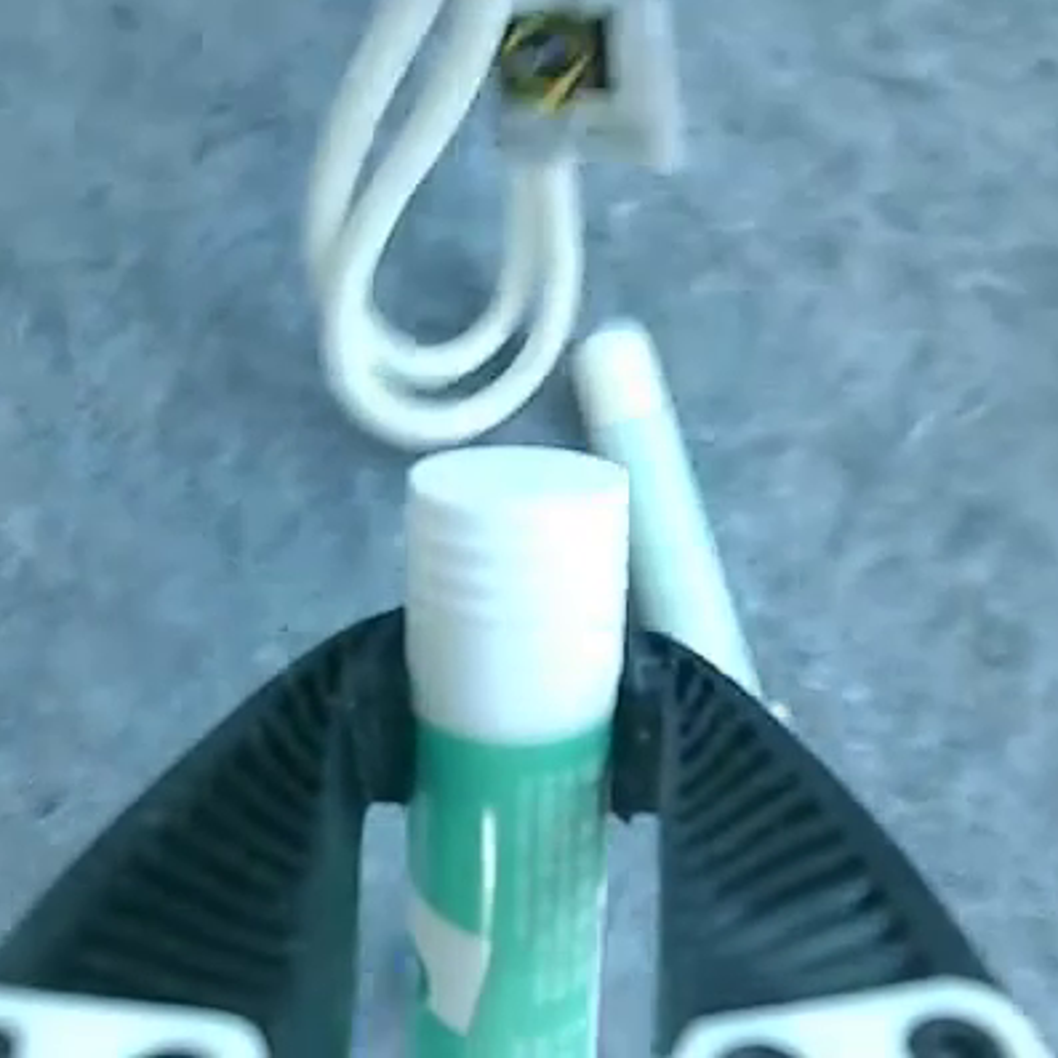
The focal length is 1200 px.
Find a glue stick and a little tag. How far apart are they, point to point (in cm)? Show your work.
Glue stick: pixel (513, 806), depth ≈ 11.3 cm
Little tag: pixel (574, 62), depth ≈ 14.6 cm
Offset across the image ≈ 8.0 cm
Depth offset = 14.6 - 11.3 = 3.3 cm
Total distance = √(offset across the image² + depth offset²) = √(8.0² + 3.3²) = 8.7 cm
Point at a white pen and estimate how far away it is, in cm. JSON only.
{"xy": [664, 526], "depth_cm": 17.7}
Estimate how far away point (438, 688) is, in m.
0.12
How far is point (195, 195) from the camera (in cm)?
19.2
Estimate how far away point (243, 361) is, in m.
0.19
